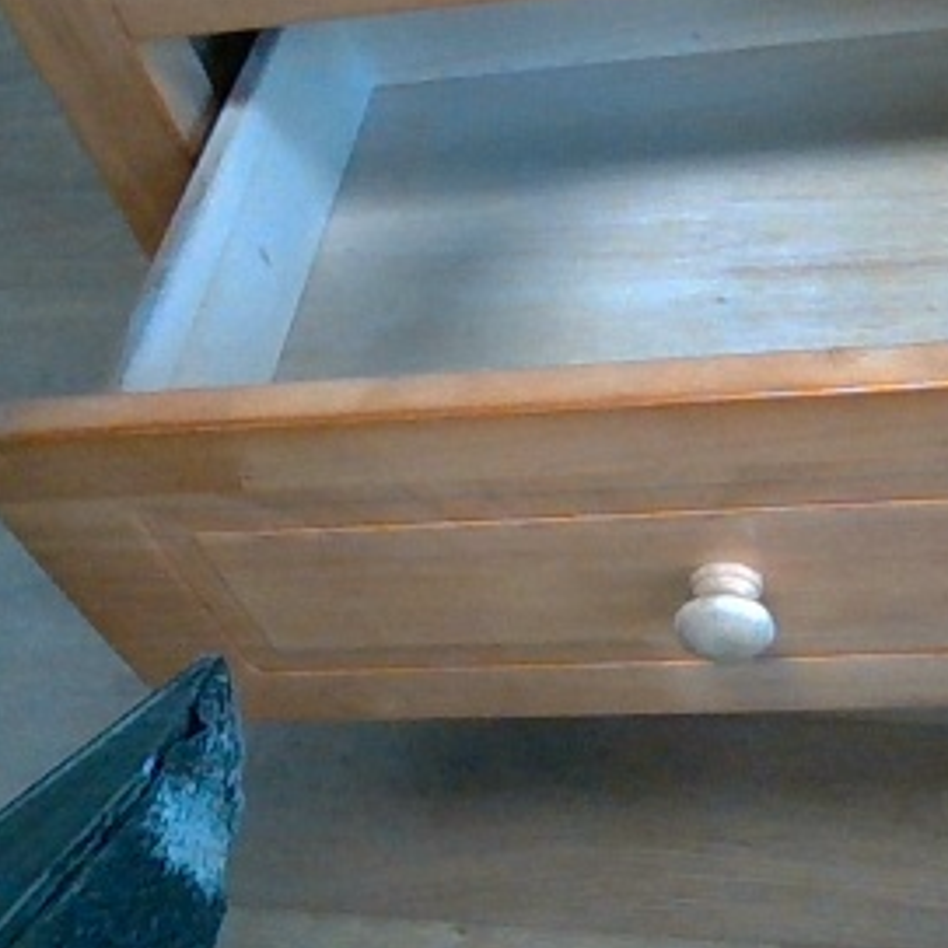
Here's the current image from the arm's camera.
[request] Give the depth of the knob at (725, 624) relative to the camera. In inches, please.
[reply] It's roughly 13.3 inches from the lens.
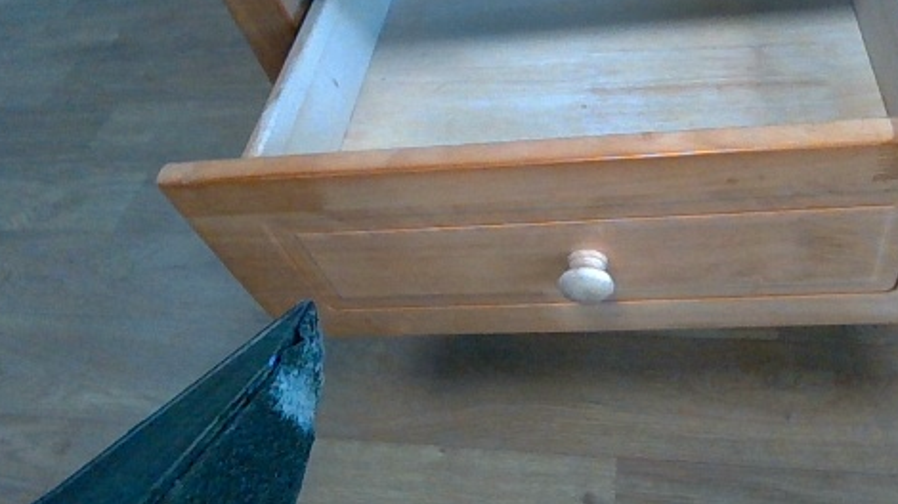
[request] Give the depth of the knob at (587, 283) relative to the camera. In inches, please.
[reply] It's roughly 13.3 inches from the lens.
